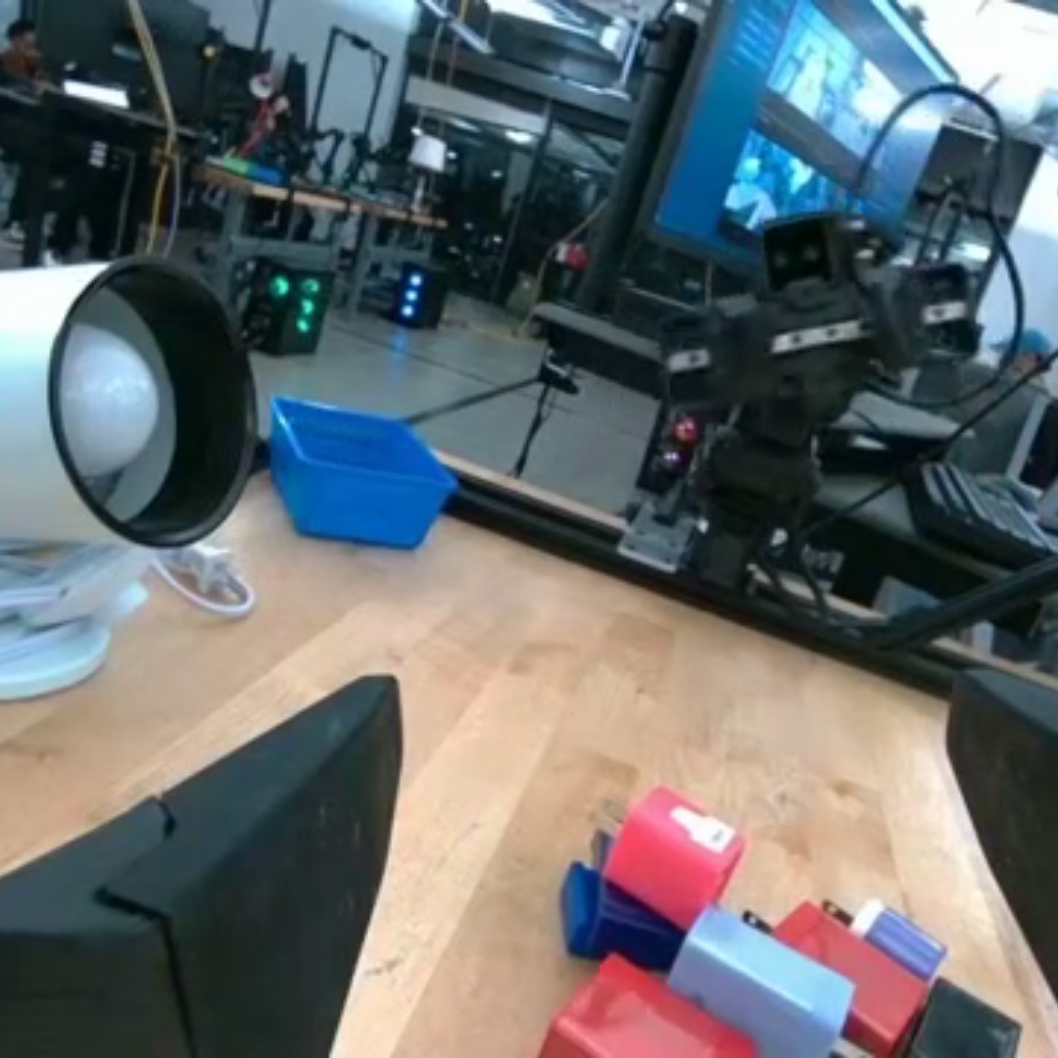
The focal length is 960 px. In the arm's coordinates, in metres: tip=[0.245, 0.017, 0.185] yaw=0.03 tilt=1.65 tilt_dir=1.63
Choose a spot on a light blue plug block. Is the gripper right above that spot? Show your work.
Light blue plug block: pixel (742, 974)
Where the gripper would land: below the picture
Gap right in the picture ~ 0.090 m
Gap up in the picture ~ 0.156 m
Picture right, in the arm's axes = (cos(yaw), sin(yaw)) = (cos(0.03), sin(0.03)) = (1.000, 0.030)
Picture up, in the arm's axes = (-sin(yaw), cos(yaw)) = (-0.030, 1.000)
Move = gap right * picture right + gap up * picture up = 0.090 * (1.000, 0.030) + 0.156 * (-0.030, 1.000) = (0.085, 0.159) m
Target = tip + move = (0.245, 0.017) + (0.085, 0.159) = (0.330, 0.176) m
Distance to move = sqrt(0.085**2 + 0.159**2) = 0.180 m
Lined up (within 0.02 m)? 0.180 >= 0.02, so no
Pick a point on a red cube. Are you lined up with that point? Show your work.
Red cube: pixel (624, 1018)
Where the gripper would land: below the picture
Gap right in the picture ~ 0.055 m
Gap up in the picture ~ 0.141 m
Picture right, in the arm's axes = (cos(yaw), sin(yaw)) = (cos(0.03), sin(0.03)) = (1.000, 0.030)
Picture up, in the arm's axes = (-sin(yaw), cos(yaw)) = (-0.030, 1.000)
Move = gap right * picture right + gap up * picture up = 0.055 * (1.000, 0.030) + 0.141 * (-0.030, 1.000) = (0.051, 0.143) m
Target = tip + move = (0.245, 0.017) + (0.051, 0.143) = (0.296, 0.160) m
Distance to move = sqrt(0.051**2 + 0.143**2) = 0.152 m
Lined up (within 0.02 m)? 0.152 >= 0.02, so no
